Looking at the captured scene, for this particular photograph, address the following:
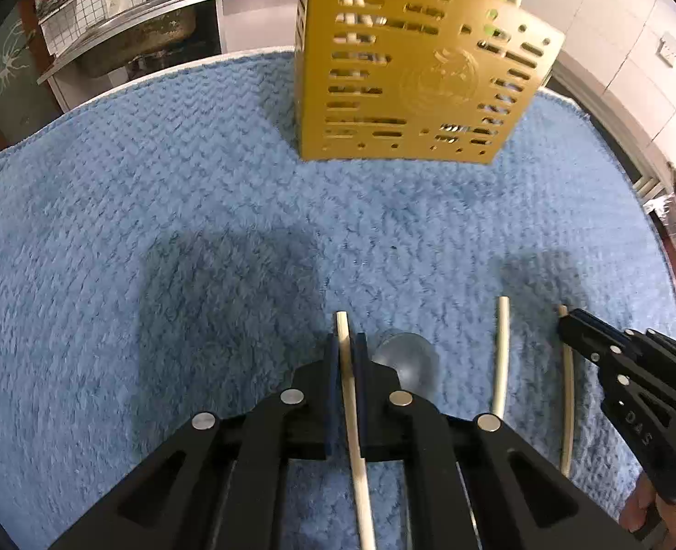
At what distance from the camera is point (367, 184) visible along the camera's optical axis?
168 millimetres

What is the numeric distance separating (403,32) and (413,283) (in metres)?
0.13

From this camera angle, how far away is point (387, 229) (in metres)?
0.16

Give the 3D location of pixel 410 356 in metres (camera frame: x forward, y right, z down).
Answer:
(0.120, 0.032, 0.036)

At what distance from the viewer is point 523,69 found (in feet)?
0.36

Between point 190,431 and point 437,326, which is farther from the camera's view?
point 437,326

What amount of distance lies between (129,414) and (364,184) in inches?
7.36

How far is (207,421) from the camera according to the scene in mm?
65

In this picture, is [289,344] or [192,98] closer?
[289,344]

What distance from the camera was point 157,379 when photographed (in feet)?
0.36

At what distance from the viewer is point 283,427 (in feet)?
0.22

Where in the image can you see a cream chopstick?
(352, 422)

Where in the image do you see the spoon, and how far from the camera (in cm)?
[408, 360], 11.9 cm

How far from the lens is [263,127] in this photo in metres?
0.18

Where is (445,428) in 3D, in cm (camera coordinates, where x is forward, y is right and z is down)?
(6.4, 2.8, 4.1)

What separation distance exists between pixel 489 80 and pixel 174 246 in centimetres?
20.6

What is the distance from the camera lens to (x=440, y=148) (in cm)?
17.5

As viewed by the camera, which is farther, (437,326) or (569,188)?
(569,188)

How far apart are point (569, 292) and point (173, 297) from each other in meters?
0.26
